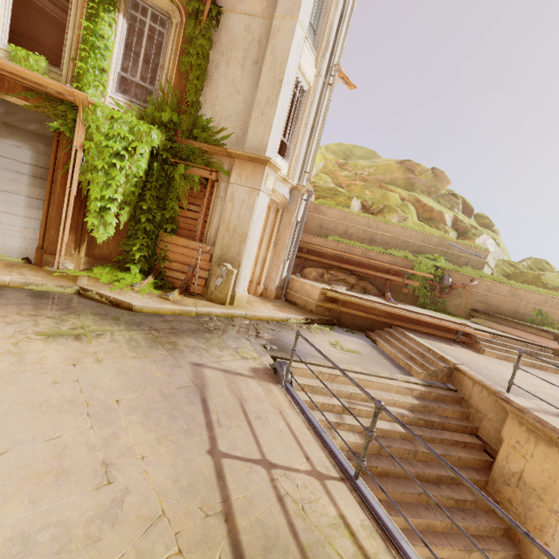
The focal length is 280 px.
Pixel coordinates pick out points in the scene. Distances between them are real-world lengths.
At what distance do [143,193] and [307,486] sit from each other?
8.31 metres

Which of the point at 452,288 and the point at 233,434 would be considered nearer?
the point at 233,434

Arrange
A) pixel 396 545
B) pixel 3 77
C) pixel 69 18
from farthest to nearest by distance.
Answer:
pixel 69 18 > pixel 3 77 > pixel 396 545

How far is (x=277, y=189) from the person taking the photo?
31.9 feet

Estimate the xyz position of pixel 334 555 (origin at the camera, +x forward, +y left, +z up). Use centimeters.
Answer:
(237, -46, -233)

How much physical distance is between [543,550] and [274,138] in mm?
9175

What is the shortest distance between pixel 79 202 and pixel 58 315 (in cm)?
392

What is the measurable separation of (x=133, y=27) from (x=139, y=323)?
1108 cm

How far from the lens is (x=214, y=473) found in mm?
2848

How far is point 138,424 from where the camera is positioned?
3.23 m

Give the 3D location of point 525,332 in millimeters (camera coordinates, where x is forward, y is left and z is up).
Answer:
(11141, -9800, -2106)

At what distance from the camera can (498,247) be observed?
21.7m

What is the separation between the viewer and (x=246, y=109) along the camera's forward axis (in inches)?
330

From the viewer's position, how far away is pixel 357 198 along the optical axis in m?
18.0

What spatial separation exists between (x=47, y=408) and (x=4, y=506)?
1177mm

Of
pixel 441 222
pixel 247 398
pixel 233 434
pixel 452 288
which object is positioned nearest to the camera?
pixel 233 434

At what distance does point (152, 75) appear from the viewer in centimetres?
1272

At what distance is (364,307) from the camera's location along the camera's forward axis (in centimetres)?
1032

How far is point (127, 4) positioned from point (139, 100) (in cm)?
563

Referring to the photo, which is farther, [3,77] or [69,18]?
[69,18]

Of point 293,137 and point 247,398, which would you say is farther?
point 293,137

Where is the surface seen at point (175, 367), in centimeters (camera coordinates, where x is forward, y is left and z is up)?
(466, 174, -146)

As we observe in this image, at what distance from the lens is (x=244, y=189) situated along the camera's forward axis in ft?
27.4
